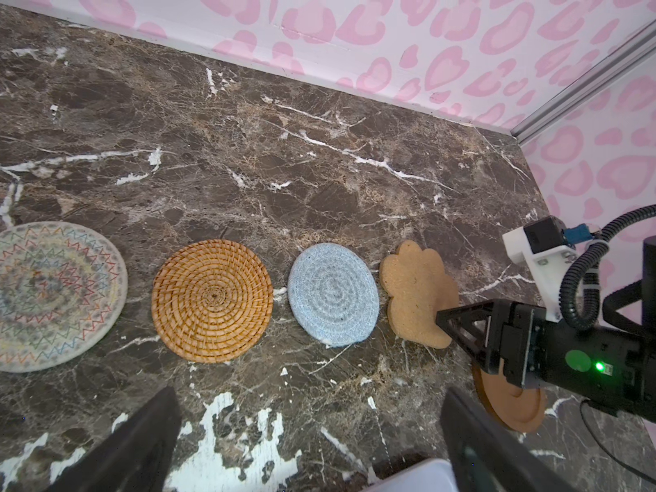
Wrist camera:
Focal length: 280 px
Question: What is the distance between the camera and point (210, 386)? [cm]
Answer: about 22.4 cm

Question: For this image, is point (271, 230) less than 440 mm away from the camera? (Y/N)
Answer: Y

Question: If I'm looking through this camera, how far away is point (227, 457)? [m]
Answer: about 0.213 m

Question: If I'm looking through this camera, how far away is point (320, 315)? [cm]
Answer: about 28.2 cm

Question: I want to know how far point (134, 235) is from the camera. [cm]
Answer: about 23.8 cm

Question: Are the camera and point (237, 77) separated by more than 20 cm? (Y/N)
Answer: Y

